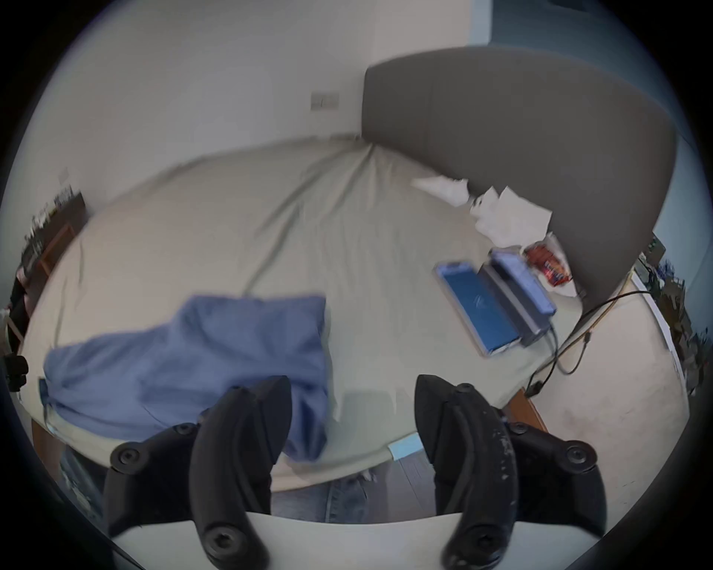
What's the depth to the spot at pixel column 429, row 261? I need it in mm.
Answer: Looks like 358 millimetres.
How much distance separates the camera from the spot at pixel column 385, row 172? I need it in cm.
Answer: It's about 72.6 centimetres away.
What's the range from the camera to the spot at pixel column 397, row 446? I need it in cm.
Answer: About 15.9 centimetres from the camera.
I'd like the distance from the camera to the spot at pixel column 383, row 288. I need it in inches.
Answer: About 12.1 inches.
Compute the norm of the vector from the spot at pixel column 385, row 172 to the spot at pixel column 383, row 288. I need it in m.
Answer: Looks like 0.610 metres.
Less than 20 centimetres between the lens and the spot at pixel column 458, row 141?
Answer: No
